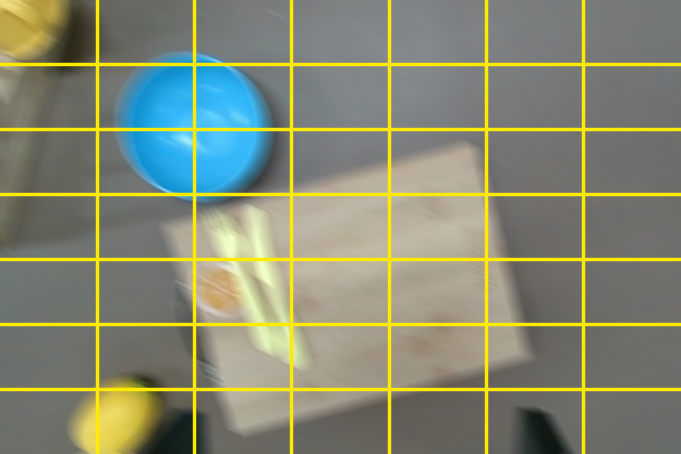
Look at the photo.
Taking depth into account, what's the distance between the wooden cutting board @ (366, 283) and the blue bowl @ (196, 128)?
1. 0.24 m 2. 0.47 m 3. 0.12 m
1. 0.24 m
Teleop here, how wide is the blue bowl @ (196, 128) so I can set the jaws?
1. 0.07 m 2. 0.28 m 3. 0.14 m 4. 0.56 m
3. 0.14 m
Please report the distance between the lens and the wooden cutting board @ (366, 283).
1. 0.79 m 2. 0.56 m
2. 0.56 m
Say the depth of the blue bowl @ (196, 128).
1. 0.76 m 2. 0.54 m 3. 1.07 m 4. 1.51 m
2. 0.54 m
